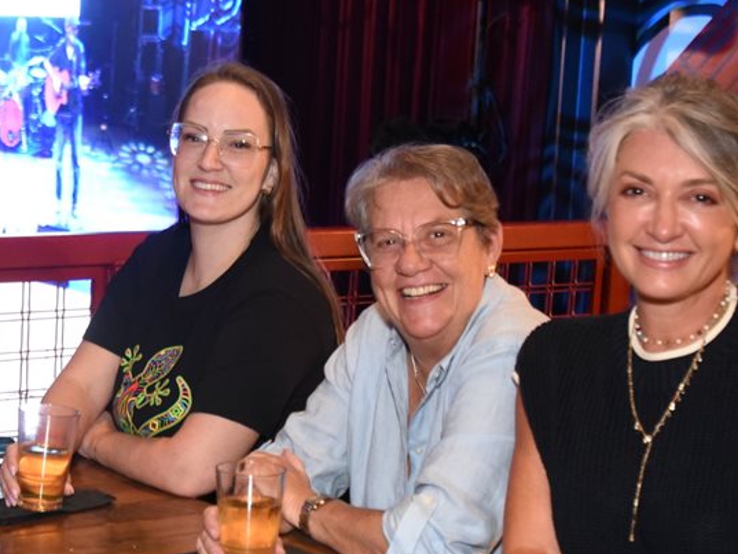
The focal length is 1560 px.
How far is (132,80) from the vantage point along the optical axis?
267 inches

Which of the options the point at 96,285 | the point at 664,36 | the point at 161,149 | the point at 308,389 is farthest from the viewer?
the point at 161,149

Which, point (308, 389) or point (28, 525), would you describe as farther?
point (308, 389)

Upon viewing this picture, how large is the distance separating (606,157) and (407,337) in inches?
18.0

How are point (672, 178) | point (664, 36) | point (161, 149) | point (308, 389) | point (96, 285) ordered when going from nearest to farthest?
point (672, 178), point (308, 389), point (96, 285), point (664, 36), point (161, 149)

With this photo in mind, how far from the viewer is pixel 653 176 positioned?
225cm

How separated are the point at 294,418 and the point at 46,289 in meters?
1.74

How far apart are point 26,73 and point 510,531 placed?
5650 millimetres

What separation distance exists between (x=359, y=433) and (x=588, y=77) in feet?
10.7

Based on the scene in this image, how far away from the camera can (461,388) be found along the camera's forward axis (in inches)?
95.6

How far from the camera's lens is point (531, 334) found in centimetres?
239

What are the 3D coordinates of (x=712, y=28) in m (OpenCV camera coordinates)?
(1.17, -0.85, 5.51)

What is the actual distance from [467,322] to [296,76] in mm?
3914

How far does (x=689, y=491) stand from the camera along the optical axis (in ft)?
7.16

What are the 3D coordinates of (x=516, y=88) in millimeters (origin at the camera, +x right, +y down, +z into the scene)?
(531, -685, 5787)

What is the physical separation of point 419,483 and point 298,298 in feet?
2.38

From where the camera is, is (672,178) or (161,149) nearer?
(672,178)

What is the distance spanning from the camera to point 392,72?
615 cm

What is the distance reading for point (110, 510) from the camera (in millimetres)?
2485

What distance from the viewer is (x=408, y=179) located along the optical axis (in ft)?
8.25

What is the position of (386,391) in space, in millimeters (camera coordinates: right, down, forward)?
(30, 194, 2660)

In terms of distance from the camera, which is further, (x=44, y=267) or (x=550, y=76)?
(x=550, y=76)

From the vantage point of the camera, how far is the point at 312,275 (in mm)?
3059
